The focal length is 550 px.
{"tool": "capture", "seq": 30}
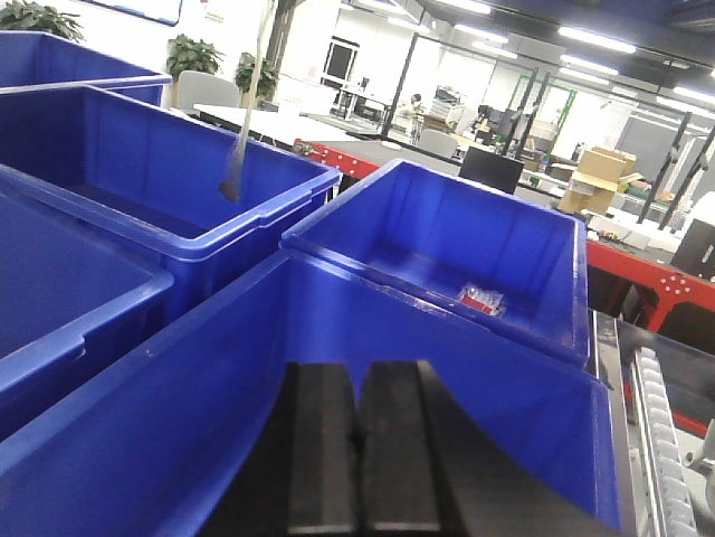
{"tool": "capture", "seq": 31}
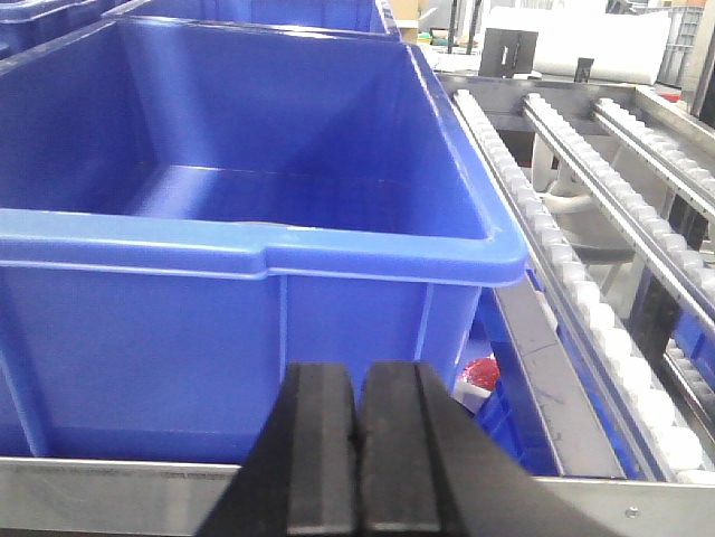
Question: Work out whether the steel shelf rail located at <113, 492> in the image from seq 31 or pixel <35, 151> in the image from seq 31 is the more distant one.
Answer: Pixel <35, 151> in the image from seq 31

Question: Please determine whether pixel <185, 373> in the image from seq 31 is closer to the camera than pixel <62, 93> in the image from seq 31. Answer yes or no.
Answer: Yes

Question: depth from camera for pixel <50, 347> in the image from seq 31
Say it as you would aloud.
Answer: Twenty-seven centimetres

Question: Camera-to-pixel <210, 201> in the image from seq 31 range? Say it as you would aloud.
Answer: Sixty-one centimetres

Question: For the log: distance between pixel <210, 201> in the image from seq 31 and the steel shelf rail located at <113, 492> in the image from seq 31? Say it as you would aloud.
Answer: Thirty-four centimetres

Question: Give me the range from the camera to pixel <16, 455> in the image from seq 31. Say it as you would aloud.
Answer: Thirty-two centimetres

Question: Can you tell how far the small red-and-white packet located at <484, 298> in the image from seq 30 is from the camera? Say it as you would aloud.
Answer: Ninety-six centimetres

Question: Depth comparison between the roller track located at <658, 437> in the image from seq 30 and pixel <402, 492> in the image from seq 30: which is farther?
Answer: The roller track located at <658, 437> in the image from seq 30

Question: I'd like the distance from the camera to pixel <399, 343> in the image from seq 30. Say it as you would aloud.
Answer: Fifty-eight centimetres

